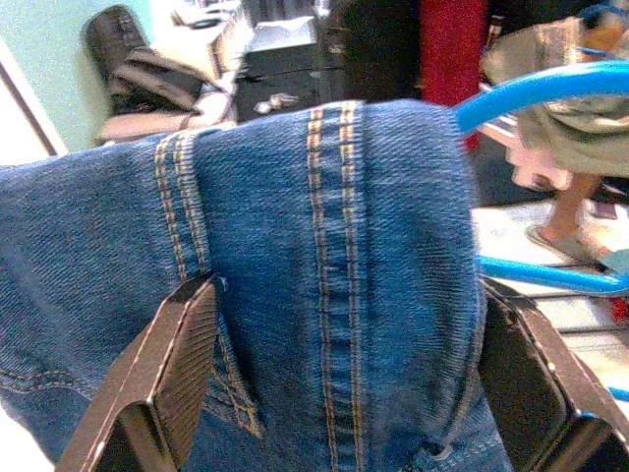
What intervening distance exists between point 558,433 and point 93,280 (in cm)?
11.8

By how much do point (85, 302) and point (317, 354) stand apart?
72mm

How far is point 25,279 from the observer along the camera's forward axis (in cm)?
12.2

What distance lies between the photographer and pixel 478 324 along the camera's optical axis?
0.290 feet

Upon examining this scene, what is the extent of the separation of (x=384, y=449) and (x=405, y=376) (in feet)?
0.10

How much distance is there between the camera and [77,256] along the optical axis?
11.3 centimetres

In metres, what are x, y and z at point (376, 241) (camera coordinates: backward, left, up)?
(-0.089, -0.013, -0.002)

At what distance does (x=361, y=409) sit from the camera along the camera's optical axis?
0.11 meters

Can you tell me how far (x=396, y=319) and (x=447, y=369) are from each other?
17mm

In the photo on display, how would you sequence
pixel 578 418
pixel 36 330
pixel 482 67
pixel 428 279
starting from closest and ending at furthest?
pixel 578 418, pixel 428 279, pixel 36 330, pixel 482 67

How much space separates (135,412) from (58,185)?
0.07 meters

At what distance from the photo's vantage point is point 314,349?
102 mm

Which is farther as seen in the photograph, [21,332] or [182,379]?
[21,332]

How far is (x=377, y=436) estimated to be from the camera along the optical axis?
0.365ft

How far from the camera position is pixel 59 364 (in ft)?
0.45

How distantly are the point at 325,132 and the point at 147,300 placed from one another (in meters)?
0.07

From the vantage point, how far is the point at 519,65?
655 mm

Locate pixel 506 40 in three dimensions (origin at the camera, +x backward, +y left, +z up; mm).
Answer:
(-662, -316, 323)

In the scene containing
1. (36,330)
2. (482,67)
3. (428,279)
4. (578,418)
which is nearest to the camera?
(578,418)

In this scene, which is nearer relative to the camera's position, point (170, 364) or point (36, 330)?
point (170, 364)

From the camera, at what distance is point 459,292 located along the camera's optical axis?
8.7cm

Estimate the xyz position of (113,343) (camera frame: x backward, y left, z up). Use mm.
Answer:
(-122, 63, -34)

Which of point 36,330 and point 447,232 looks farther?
point 36,330
